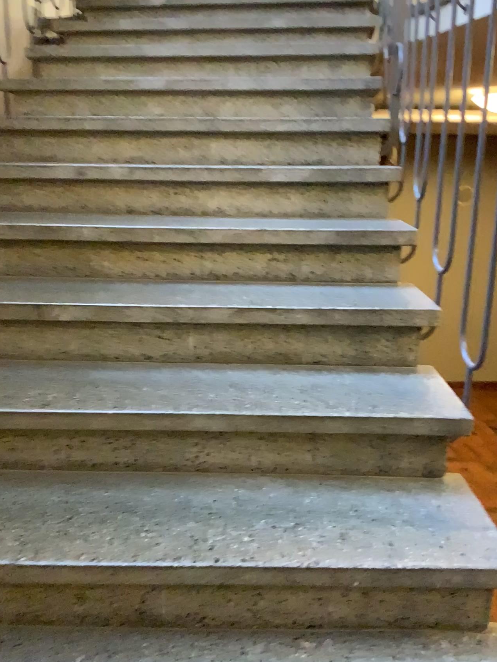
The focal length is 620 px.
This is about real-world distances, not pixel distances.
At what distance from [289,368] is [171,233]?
0.66 meters

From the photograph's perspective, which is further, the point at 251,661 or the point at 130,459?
the point at 130,459

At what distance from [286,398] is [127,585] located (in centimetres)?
52

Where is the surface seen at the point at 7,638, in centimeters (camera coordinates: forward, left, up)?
(118, 45, -58)

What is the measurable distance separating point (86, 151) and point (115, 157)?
12 cm

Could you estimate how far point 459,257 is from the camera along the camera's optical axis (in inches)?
56.2

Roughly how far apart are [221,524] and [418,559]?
1.25 ft

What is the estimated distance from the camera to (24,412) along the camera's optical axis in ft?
4.63

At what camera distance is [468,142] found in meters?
1.42

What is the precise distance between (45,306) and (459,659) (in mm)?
1246

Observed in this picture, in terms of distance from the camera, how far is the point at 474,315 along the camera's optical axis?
4.43ft

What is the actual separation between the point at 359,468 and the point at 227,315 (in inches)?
20.2

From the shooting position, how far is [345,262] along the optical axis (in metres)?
1.88

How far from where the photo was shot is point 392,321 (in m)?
1.60

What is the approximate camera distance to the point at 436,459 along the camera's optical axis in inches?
54.9

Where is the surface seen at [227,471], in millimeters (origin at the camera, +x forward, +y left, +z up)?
(1433, 48, -322)

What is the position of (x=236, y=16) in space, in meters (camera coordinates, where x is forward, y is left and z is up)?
(3.19, 0.06, 1.61)

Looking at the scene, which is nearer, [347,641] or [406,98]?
[347,641]

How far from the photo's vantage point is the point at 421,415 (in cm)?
137

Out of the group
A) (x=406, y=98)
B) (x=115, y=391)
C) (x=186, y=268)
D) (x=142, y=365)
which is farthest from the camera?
(x=406, y=98)

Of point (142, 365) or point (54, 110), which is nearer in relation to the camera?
point (142, 365)

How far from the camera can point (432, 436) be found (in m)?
1.37

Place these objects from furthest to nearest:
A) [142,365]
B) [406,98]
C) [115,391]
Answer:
[406,98] > [142,365] > [115,391]
